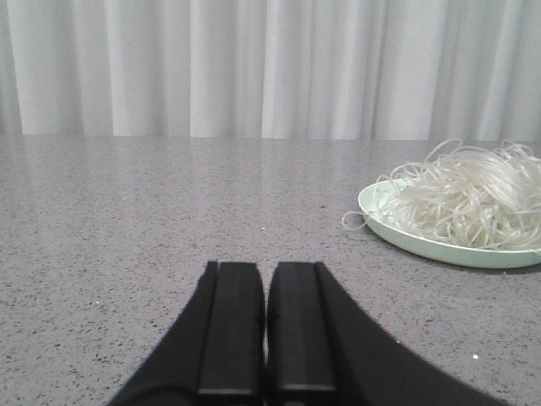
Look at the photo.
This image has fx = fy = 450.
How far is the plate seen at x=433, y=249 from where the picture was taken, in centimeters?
The plate seen at x=433, y=249 sits about 35.9 centimeters away.

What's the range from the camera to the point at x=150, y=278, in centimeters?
It's roughly 33.6 centimeters from the lens.

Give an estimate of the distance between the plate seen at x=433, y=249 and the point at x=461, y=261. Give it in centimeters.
The distance is about 2.2 centimeters.

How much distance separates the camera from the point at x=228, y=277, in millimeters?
106 millimeters, roughly.

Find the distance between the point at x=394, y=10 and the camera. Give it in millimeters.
Around 756 millimeters.

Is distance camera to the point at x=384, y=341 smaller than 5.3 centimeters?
nope

